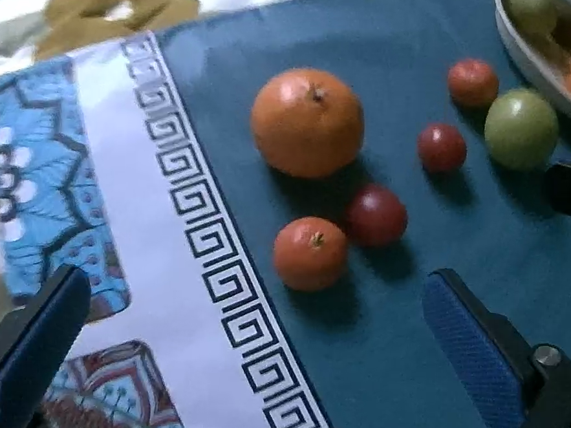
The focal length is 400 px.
Turning the camera which way, left or right, would fail to move the green apple at 520,129 toward the centre of the frame?
1) left
2) right
1)
Turning the picture a quarter turn clockwise, is the green apple at 520,129 then below or above the large orange at 305,117?
1) below
2) above
1)
Would the left arm have the shorter reach to the white plate at 531,64, if arms stood at the photo's left and right edges?
1) no
2) yes
1)
